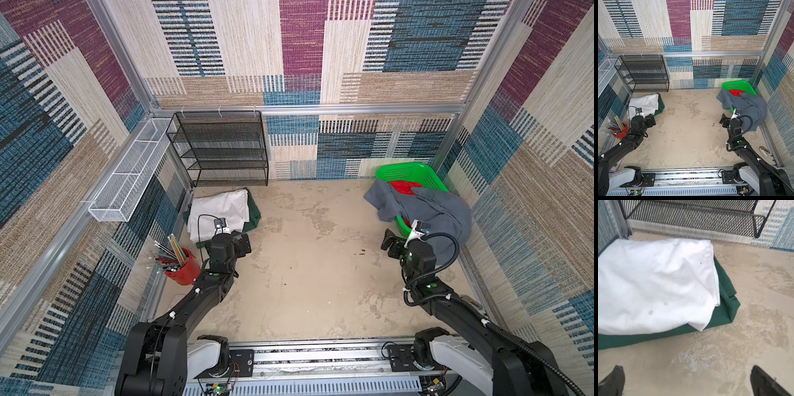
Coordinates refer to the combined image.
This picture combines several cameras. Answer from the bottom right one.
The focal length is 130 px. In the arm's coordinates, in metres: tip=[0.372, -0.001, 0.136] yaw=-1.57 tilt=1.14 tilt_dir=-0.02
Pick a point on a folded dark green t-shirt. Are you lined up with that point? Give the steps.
Folded dark green t-shirt: at (727, 305)
Where the gripper would land if lowered straight down: (683, 391)
Offset right in the picture ≈ 0.082 m
Offset up in the picture ≈ 0.124 m
Picture right, in the arm's axes = (cos(yaw), sin(yaw)) = (cos(-1.57), sin(-1.57)) = (0.001, -1.000)
Picture up, in the arm's axes = (-sin(yaw), cos(yaw)) = (1.000, 0.001)
Move = offset right * picture right + offset up * picture up = 0.082 * (0.001, -1.000) + 0.124 * (1.000, 0.001) = (0.124, -0.082) m
New position = tip + move = (0.372, -0.001) + (0.124, -0.082) = (0.496, -0.083) m
Distance to move = sqrt(0.124^2 + (-0.082)^2) = 0.149 m
Lined up (within 0.02 m)? 0.149 >= 0.02, so no
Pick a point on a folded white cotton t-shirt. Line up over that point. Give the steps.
Folded white cotton t-shirt: at (645, 293)
Where the gripper would land if lowered straight down: (683, 391)
Offset right in the picture ≈ -0.065 m
Offset up in the picture ≈ 0.121 m
Picture right, in the arm's axes = (cos(yaw), sin(yaw)) = (cos(-1.57), sin(-1.57)) = (0.001, -1.000)
Picture up, in the arm's axes = (-sin(yaw), cos(yaw)) = (1.000, 0.001)
Move = offset right * picture right + offset up * picture up = -0.065 * (0.001, -1.000) + 0.121 * (1.000, 0.001) = (0.121, 0.065) m
New position = tip + move = (0.372, -0.001) + (0.121, 0.065) = (0.493, 0.064) m
Distance to move = sqrt(0.121^2 + 0.065^2) = 0.137 m
Lined up already (within 0.02 m)? 0.137 >= 0.02, so no
